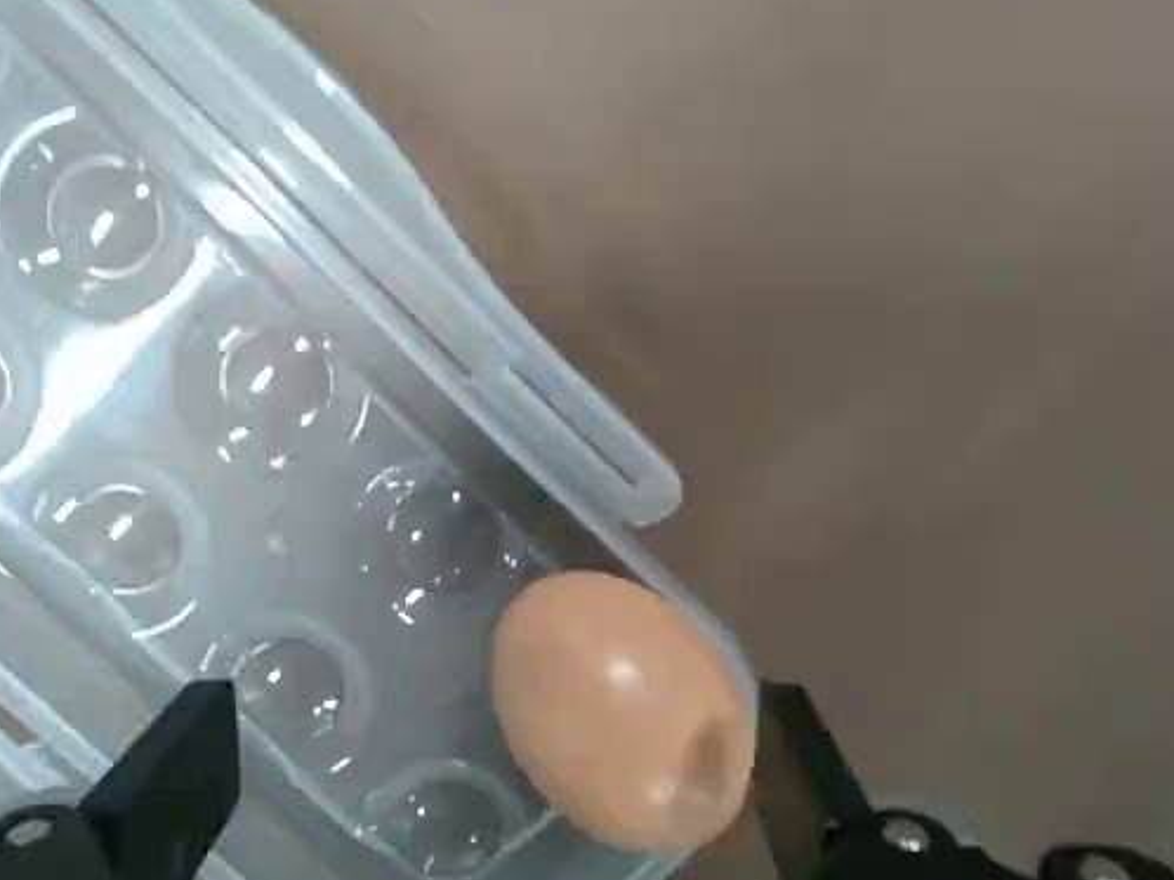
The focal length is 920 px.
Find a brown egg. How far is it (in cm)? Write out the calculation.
Position in the image: (618, 706)
Edges: (512, 603), (730, 821)
Size in pixels = sqrt((730 - 512)^2 + (821 - 603)^2) = 308 px
Actual size: about 5.3 cm
Distance from the camera = focal length * actual size / size in pixels = 920 * 5.3 / 308 = 15.8 cm
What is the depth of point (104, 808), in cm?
10.7
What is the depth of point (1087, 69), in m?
0.187
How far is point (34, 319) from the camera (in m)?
0.185
